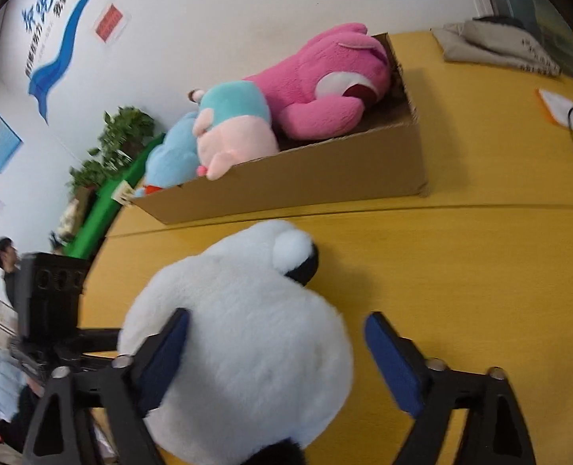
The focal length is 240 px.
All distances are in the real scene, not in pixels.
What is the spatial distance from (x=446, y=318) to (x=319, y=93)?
0.914 feet

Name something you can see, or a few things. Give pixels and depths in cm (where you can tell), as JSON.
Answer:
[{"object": "pink plush", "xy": [329, 79], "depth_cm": 25.3}, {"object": "teal-and-pink plush", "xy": [234, 126], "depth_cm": 25.3}, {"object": "yellow table", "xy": [460, 269], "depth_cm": 15.5}, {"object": "person", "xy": [8, 265]}, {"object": "folded grey cloth", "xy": [496, 43]}, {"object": "box", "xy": [321, 178], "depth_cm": 22.8}]

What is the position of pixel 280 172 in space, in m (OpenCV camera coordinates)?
(-0.006, -0.058, 0.233)

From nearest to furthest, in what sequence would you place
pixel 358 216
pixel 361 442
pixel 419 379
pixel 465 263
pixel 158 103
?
pixel 419 379
pixel 361 442
pixel 465 263
pixel 358 216
pixel 158 103

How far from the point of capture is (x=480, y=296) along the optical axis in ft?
0.444

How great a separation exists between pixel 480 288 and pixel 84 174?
2450 millimetres

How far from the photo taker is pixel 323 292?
0.207m

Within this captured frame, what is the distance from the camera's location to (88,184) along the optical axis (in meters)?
1.559

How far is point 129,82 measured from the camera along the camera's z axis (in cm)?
93.4

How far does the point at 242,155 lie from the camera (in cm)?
25.0

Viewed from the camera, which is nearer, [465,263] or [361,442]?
[361,442]

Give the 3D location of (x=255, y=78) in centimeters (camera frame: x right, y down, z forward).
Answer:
(-4.8, -25.1, 33.9)

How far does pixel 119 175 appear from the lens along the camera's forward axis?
3.930ft

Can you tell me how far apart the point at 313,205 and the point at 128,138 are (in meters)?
1.326

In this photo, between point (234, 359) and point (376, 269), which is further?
point (376, 269)

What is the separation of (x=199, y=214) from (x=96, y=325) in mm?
347

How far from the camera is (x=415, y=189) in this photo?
0.673ft

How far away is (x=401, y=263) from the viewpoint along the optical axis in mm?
186
